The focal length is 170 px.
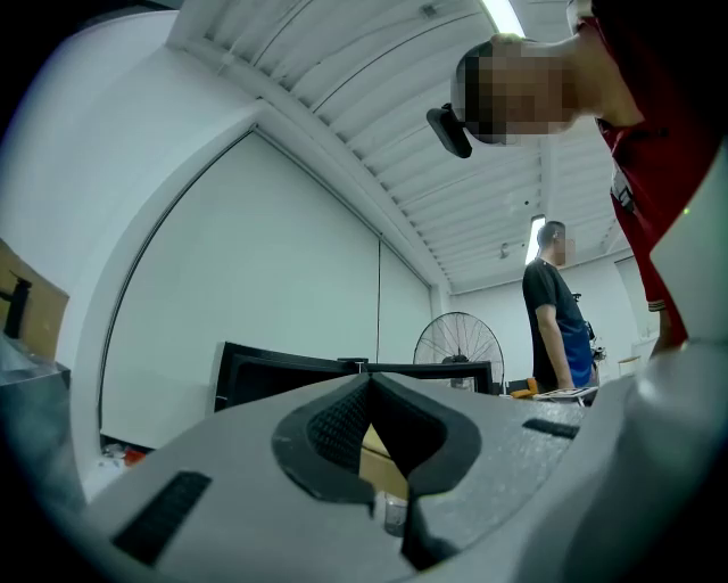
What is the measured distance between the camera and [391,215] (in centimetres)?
219.3

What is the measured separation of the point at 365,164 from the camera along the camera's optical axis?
174.9cm

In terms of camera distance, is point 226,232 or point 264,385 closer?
point 264,385

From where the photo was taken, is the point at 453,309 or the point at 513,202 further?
the point at 453,309

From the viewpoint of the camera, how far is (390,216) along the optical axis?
2.174 m

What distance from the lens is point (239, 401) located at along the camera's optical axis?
28.9 cm

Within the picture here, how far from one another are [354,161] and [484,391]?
217.2 centimetres

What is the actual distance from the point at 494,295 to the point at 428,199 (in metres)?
3.231

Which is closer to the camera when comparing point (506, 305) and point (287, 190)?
point (287, 190)

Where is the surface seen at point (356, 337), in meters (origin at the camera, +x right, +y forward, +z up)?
(-0.079, 1.507, -0.419)

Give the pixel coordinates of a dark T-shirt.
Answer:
[559,304]

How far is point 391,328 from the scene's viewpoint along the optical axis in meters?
2.037

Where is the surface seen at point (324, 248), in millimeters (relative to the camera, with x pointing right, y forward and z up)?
(-354, 1452, 369)

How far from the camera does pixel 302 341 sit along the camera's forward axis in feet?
3.555

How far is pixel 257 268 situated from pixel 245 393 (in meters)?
0.842

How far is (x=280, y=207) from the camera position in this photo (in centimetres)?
116.6

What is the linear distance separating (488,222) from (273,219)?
9.816ft

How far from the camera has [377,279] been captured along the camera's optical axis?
202.5 centimetres
